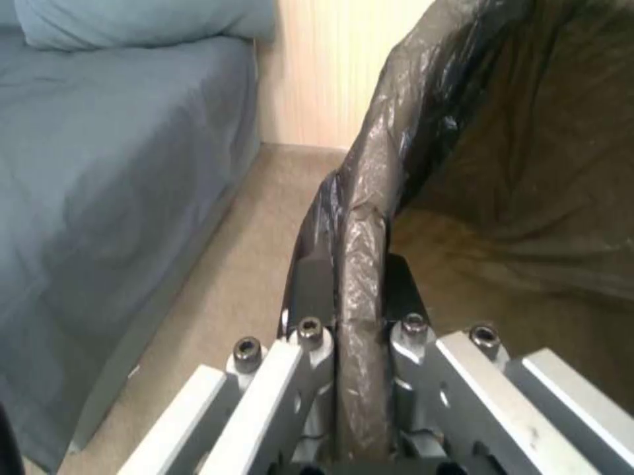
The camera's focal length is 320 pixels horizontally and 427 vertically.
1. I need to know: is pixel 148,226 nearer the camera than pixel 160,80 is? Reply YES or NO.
YES.
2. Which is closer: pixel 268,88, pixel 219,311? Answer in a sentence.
Between pixel 268,88 and pixel 219,311, the lens is nearest to pixel 219,311.
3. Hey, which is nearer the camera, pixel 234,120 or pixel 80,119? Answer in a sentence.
Looking at pixel 234,120 and pixel 80,119, what sits nearer the lens is pixel 80,119.
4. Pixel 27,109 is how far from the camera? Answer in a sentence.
Seen from the camera, pixel 27,109 lies at a depth of 23 inches.
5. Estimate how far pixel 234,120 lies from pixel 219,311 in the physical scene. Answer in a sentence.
The 3D distance between pixel 219,311 and pixel 234,120 comes to 13 inches.
